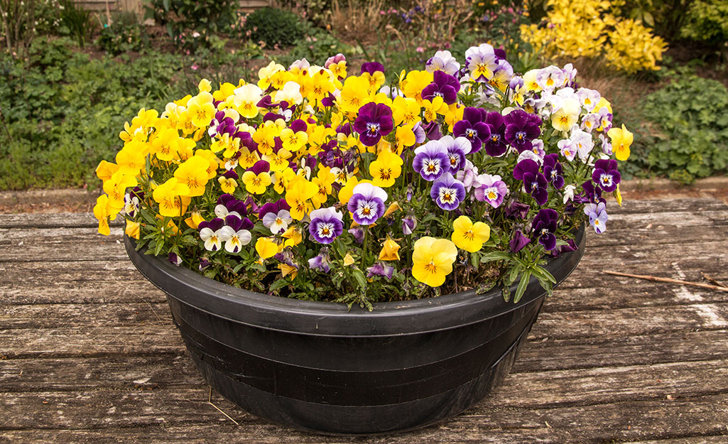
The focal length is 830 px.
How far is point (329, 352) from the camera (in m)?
0.831
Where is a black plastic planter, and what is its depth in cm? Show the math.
Position in the image: (350, 350)
Edges: (186, 343), (514, 357)
Span in the image = sqrt((514 - 186)^2 + (357 - 343)^2) = 328 px
Real span ≈ 34.0 cm
Depth = focal length * real span / span in the image = 830 * 34.0 / 328 = 86.0 cm
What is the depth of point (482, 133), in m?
0.801
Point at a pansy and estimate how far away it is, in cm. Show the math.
Position in the image: (433, 260)
Edges: (425, 284), (440, 239)
Span in the image = sqrt((440 - 425)^2 + (284 - 239)^2) = 47 px
Real span ≈ 4.4 cm
Depth = focal length * real span / span in the image = 830 * 4.4 / 47 = 77.7 cm
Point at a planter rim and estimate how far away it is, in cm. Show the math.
Position in the image: (331, 311)
Edges: (131, 260), (564, 278)
Span in the image = sqrt((564 - 131)^2 + (278 - 260)^2) = 433 px
Real span ≈ 42.1 cm
Depth = focal length * real span / span in the image = 830 * 42.1 / 433 = 80.7 cm
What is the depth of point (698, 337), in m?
1.114
